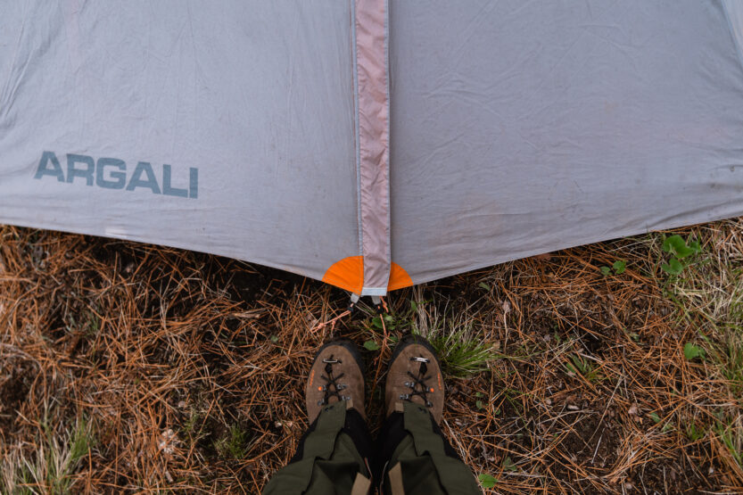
From the brown hiking boot seen at (335, 378) to the orange fabric panel seen at (355, 275) it is 23.4 cm.
Between the point at (132, 91) and the boot lace seen at (419, 383), the one lying at greater depth is the boot lace seen at (419, 383).
The distance from the boot lace seen at (419, 383) to the point at (132, 91) is 73.3 cm.
